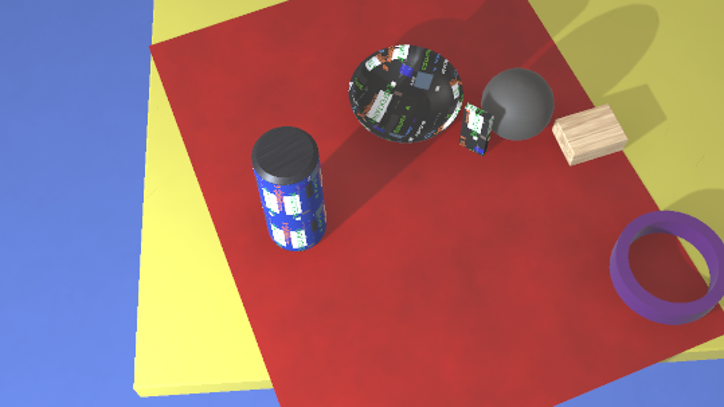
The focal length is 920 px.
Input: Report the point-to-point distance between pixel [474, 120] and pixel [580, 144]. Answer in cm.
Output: 10.5
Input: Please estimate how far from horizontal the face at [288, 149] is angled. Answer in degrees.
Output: 0
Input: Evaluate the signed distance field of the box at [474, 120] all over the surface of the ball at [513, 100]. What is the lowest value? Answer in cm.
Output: 0.7
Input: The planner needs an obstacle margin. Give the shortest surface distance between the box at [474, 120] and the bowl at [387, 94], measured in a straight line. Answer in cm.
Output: 1.1
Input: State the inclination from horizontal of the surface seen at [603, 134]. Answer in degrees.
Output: 0
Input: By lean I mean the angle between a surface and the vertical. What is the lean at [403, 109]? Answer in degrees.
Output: 90
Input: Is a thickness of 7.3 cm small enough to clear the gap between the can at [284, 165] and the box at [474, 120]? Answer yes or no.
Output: yes
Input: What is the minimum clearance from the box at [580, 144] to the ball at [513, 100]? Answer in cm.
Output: 0.6
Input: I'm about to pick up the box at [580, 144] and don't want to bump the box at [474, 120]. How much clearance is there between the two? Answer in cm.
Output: 6.7
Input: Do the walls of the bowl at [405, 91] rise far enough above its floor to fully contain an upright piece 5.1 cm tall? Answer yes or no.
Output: no
